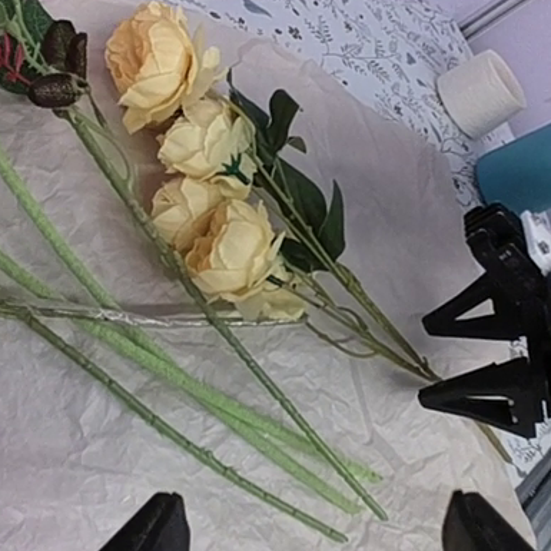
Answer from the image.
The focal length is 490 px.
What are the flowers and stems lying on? They are lying on crinkled, pale wrapping paper.
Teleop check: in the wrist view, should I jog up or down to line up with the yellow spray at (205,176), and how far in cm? 2.8 up
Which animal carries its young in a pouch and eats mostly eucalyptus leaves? The koala
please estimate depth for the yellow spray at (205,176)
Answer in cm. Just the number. 23.5
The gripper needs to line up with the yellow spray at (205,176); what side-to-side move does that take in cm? 5.5 to the left
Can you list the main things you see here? Pale yellow flowers, green stems, crinkled paper, a white roll, a teal object, black grippers
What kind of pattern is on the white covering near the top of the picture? Small leafy sprigs and plants
